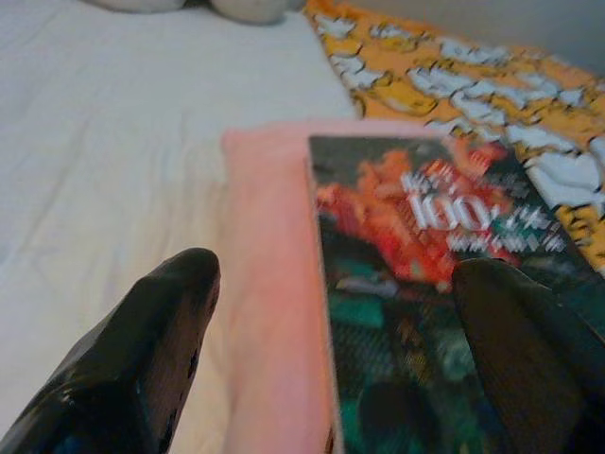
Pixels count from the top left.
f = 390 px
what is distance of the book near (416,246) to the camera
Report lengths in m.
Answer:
0.206m
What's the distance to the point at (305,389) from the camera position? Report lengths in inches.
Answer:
6.4in
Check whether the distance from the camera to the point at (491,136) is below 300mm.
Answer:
no
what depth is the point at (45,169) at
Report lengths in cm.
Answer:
41.1cm
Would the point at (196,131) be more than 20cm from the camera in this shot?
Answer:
yes
